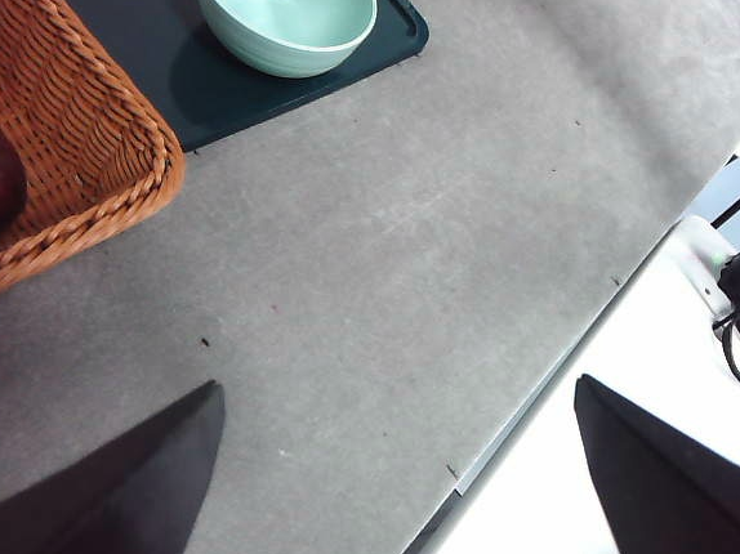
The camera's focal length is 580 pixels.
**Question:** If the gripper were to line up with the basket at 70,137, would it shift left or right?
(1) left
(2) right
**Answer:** 1

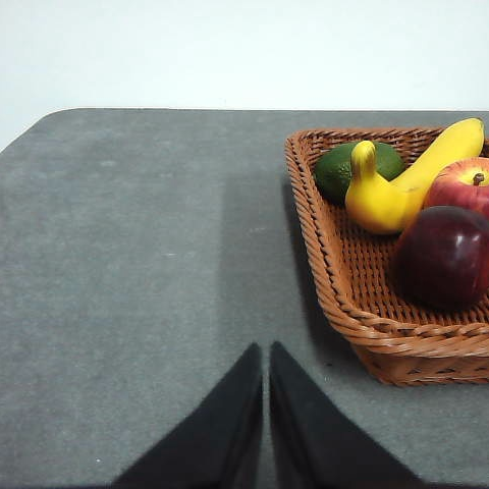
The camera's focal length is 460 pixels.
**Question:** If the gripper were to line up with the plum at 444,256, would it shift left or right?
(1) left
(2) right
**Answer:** 2

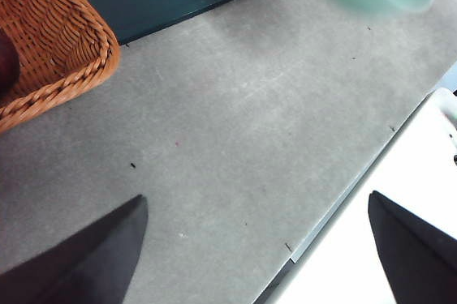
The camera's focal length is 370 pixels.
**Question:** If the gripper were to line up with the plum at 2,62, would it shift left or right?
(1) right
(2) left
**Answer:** 2

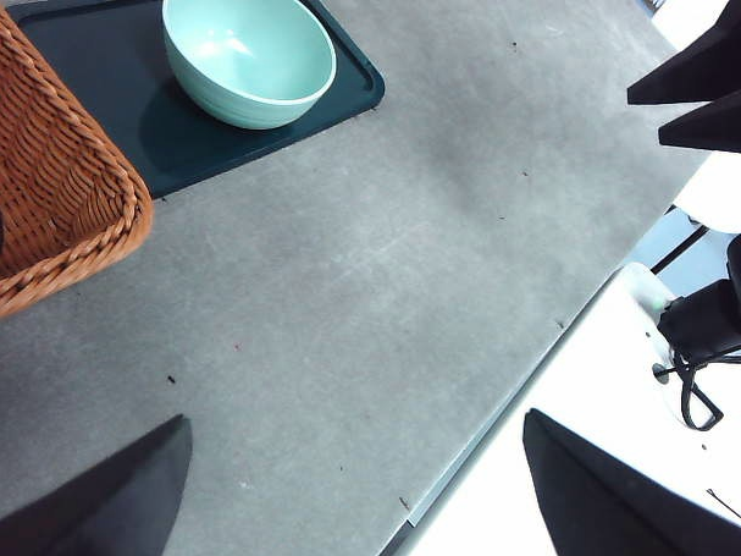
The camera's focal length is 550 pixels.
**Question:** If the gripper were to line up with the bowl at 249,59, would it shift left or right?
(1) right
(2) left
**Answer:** 2

